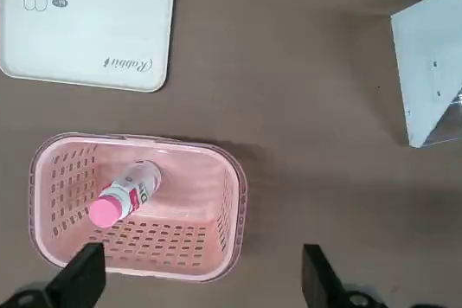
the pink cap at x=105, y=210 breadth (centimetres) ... 4.1
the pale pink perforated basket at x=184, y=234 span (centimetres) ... 29.7
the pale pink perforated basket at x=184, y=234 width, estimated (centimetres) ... 20.2
